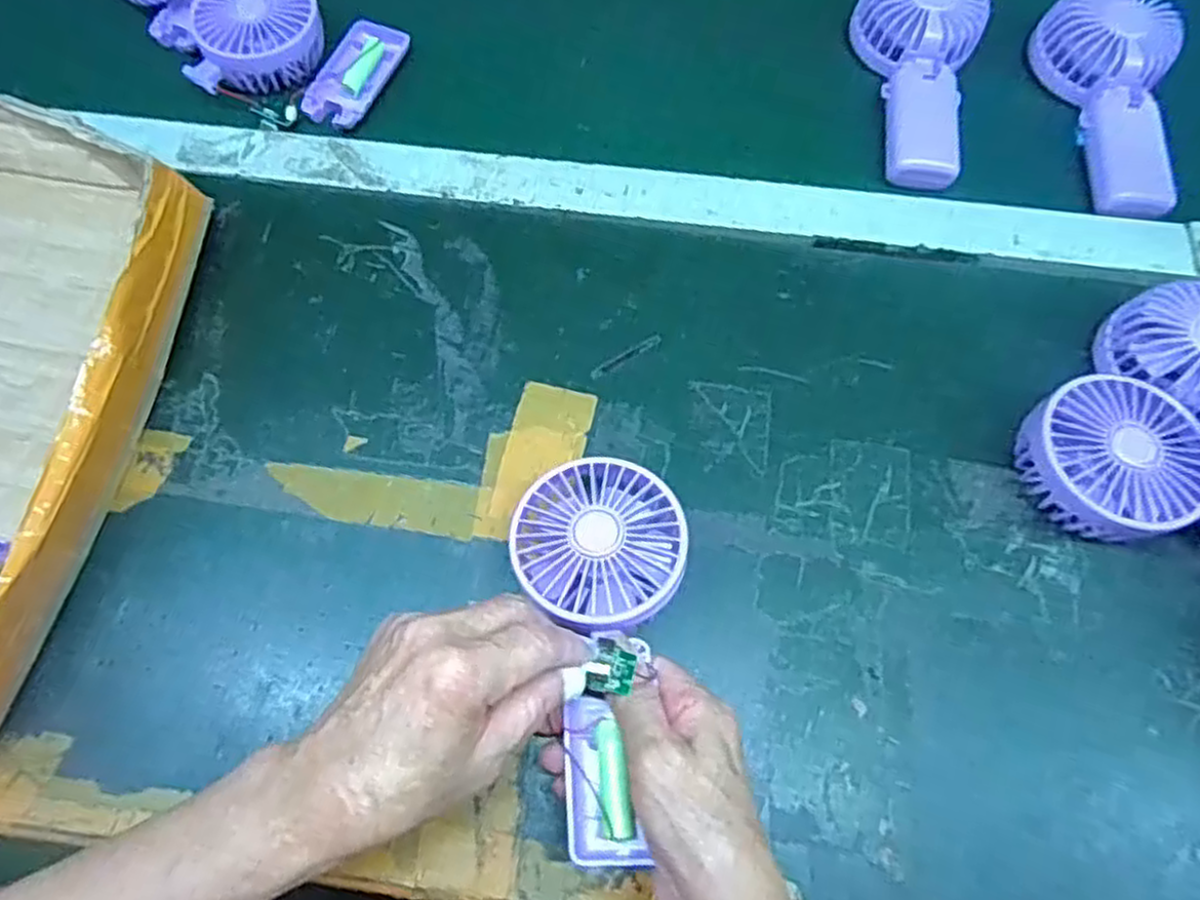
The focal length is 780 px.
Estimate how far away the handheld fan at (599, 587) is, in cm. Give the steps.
Endpoints: (596, 456), (596, 869)
True span ≈ 19.5 cm
Apparent span = 869 − 456 = 413 px
Distance from the camera = focal length × true span / apparent span = 780 × 19.5 / 413 = 36.8 cm
